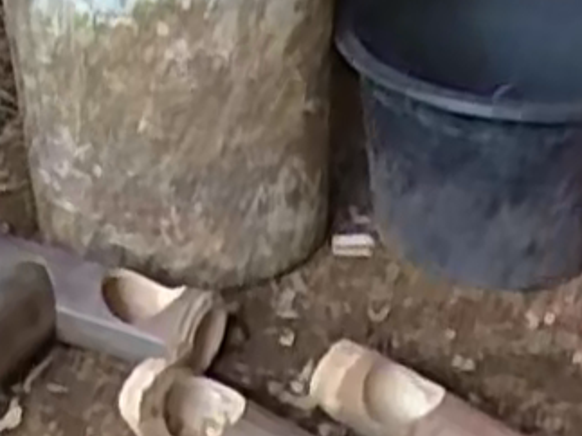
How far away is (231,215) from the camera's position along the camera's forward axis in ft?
3.327

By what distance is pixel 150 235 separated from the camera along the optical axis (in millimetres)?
1024

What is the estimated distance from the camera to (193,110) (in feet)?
3.178

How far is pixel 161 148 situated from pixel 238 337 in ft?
0.524

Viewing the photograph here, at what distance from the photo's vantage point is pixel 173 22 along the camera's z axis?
0.924m

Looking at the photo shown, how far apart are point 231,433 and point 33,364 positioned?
0.197 m

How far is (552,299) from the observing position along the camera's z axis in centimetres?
108.4

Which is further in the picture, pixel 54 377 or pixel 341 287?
pixel 341 287

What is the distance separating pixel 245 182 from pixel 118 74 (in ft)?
0.446

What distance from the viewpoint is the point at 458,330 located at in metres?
1.049

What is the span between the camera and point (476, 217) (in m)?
1.064

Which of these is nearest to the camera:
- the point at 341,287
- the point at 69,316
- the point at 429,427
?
the point at 429,427

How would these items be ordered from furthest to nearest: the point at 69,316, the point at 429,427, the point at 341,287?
the point at 341,287 → the point at 69,316 → the point at 429,427

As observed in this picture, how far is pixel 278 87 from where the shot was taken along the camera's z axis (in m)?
0.992

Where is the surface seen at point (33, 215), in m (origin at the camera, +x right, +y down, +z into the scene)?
(-0.231, -0.002, 1.142)

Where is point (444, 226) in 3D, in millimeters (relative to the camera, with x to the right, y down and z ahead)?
(126, 7, 1074)

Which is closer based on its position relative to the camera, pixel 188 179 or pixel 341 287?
pixel 188 179

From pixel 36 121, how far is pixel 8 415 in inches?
9.58

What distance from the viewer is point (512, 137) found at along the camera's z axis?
99.0cm

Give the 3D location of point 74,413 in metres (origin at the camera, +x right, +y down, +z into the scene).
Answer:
(-0.155, 0.140, 0.915)

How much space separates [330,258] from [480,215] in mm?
137

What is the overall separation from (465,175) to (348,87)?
19.4 cm

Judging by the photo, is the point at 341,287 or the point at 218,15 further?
the point at 341,287
